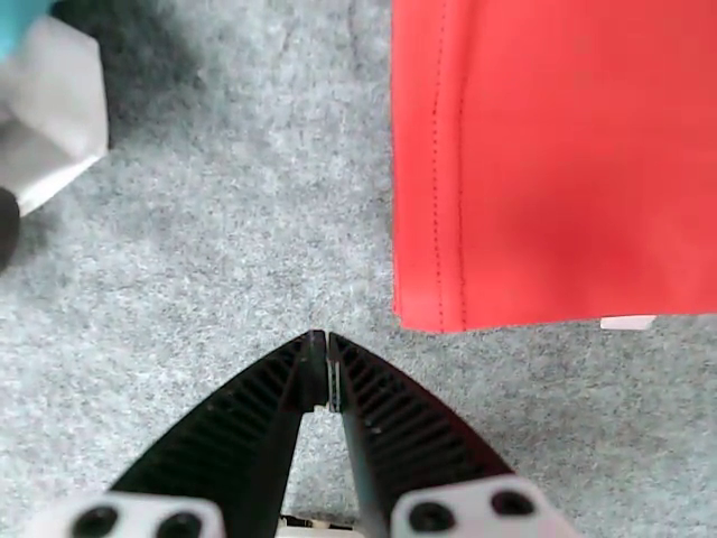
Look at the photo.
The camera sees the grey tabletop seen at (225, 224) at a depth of 15.2 centimeters.
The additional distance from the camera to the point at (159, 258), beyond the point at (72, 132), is 4.1 centimeters.
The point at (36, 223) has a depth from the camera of 15.2 centimeters.
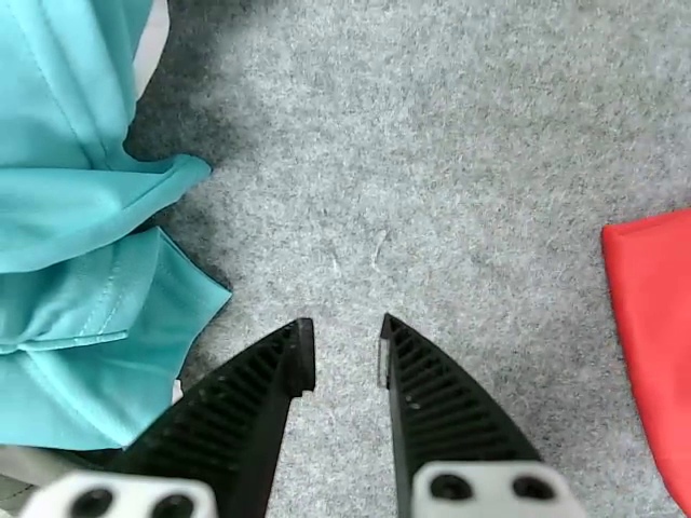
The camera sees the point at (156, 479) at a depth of 7.6 centimeters.
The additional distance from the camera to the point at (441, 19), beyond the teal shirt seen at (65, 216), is 5.4 centimeters.
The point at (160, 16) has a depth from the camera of 19.0 centimeters.
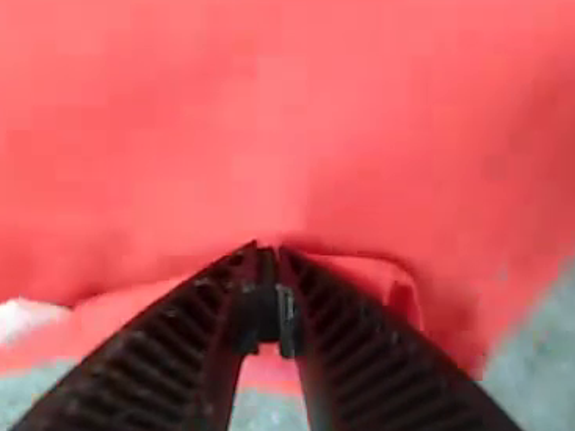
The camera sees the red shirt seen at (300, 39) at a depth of 12.6 centimeters.
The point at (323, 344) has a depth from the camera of 10.8 centimeters.
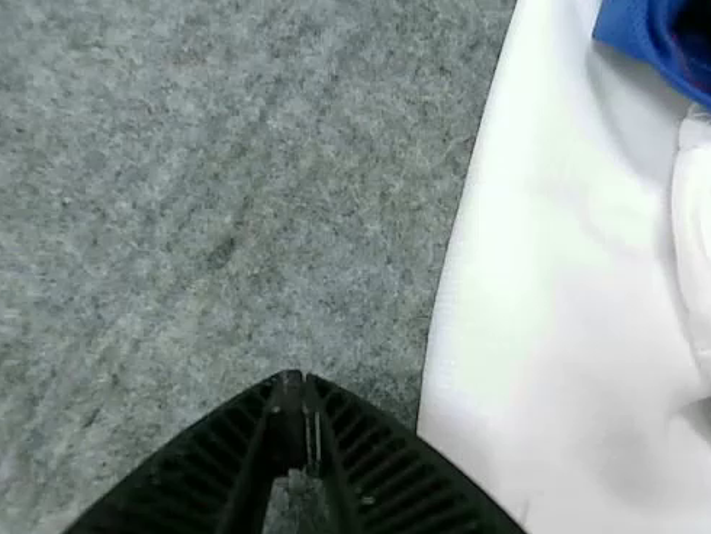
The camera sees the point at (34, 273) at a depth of 14.3 centimeters.
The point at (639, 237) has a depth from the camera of 14.6 centimeters.
